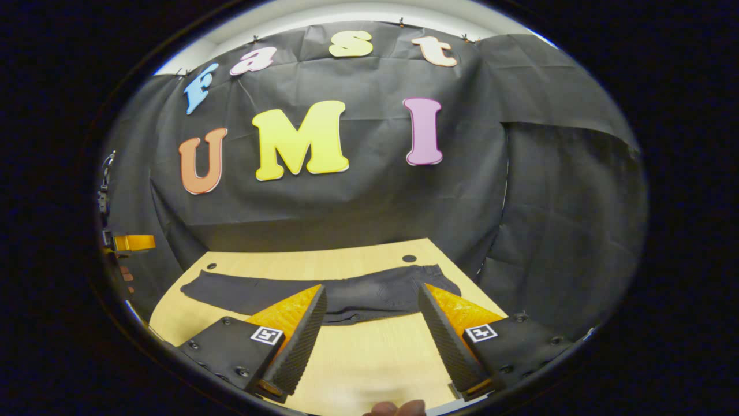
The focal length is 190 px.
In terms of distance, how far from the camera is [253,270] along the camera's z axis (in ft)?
1.84

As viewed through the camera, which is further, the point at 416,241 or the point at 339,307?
the point at 416,241

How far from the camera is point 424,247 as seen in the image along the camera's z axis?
741 millimetres

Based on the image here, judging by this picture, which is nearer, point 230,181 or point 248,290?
point 248,290

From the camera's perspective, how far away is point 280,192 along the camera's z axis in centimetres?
62.0

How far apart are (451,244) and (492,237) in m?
0.27

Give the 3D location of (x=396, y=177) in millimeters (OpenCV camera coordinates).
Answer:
(98, -150, 672)

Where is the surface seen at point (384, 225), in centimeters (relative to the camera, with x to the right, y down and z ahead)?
(5.7, 5.7, 74.1)

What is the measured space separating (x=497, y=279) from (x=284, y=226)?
1.14 metres

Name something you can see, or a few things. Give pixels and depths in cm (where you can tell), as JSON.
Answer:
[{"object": "table", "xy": [358, 370]}, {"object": "jeans", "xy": [358, 292], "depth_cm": 46.3}]

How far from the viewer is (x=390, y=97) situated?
57.9 centimetres

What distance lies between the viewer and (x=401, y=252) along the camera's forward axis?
705 millimetres

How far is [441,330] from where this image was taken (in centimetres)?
7.9

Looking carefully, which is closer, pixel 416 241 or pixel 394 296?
pixel 394 296

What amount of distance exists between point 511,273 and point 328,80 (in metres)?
1.35

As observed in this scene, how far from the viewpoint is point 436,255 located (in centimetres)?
66.4

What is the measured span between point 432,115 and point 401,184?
0.35 metres

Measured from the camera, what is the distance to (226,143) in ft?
1.66
